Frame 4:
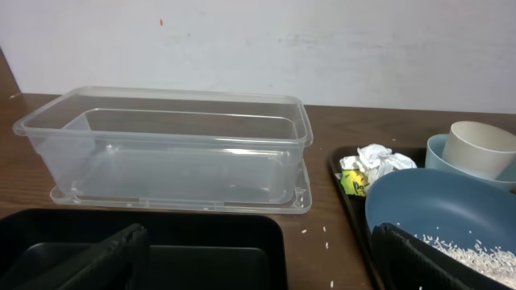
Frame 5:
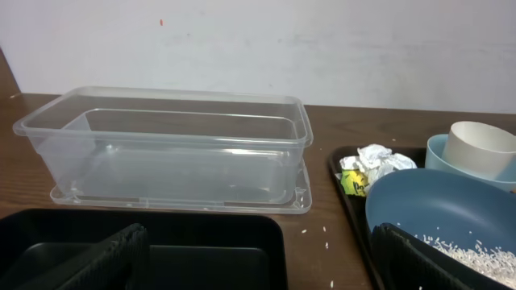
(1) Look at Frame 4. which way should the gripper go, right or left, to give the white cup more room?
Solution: left
